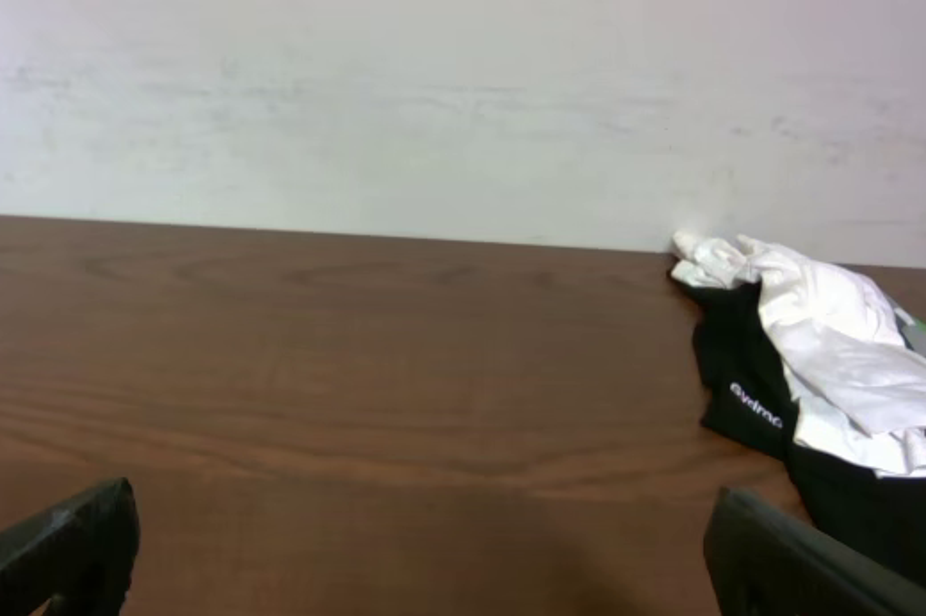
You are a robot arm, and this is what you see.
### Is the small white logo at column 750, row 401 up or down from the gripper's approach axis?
Move down.

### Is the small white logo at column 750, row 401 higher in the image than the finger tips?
Yes.

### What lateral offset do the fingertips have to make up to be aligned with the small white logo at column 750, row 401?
213mm right, more or less.

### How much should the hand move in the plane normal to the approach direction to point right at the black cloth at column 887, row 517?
Go 245mm right and 150mm down.

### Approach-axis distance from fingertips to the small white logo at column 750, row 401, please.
249mm along the approach axis.

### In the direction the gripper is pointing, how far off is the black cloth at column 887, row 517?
The black cloth at column 887, row 517: 162mm.

